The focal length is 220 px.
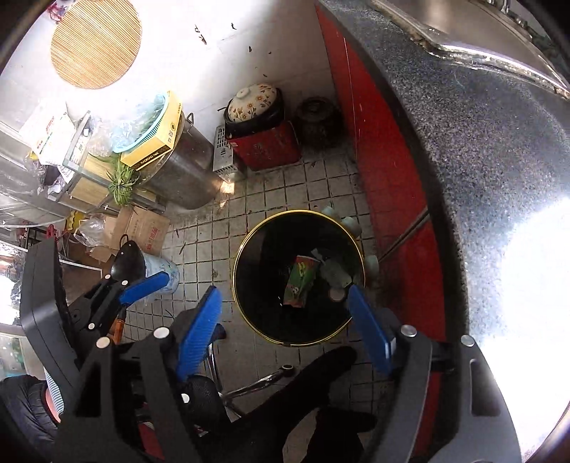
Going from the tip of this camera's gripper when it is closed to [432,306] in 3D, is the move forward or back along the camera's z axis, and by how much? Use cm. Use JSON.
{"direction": "forward", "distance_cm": 6.7}

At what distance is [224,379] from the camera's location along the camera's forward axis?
2.776ft

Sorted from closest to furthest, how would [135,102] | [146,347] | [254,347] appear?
[146,347]
[135,102]
[254,347]

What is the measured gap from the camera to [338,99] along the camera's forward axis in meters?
0.814

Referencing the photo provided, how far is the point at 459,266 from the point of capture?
0.267 feet

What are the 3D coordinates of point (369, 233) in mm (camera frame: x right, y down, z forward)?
(329, -1, 825)

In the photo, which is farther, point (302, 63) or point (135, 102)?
point (302, 63)

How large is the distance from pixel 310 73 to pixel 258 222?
28.28 inches

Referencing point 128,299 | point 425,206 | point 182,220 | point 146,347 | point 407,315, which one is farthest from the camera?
point 182,220

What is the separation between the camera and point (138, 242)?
3.143ft

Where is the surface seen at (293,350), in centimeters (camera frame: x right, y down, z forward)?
(2.6, 48.0, 80.0)

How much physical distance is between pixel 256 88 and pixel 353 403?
4.428ft

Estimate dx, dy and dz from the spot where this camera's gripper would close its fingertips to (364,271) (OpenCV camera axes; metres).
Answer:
(0.124, 0.024, 0.204)

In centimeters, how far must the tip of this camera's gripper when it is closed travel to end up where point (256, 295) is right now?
34.5

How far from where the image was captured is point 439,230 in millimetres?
102

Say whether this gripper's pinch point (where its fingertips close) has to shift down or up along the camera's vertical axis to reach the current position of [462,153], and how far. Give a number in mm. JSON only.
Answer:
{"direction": "up", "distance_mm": 82}

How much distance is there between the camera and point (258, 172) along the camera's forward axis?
3.452 feet

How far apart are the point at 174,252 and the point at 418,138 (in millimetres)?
1233

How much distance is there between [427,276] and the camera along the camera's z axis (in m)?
0.214

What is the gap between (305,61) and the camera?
68.8 centimetres

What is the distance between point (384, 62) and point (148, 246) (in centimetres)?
125.1

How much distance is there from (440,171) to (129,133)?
0.877m

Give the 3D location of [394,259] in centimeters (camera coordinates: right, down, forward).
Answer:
(22.3, 5.4, 41.2)

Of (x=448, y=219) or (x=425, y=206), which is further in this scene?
(x=425, y=206)

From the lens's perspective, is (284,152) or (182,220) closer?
(284,152)

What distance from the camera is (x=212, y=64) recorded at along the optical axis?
65.4 cm

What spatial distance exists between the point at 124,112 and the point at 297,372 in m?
1.192
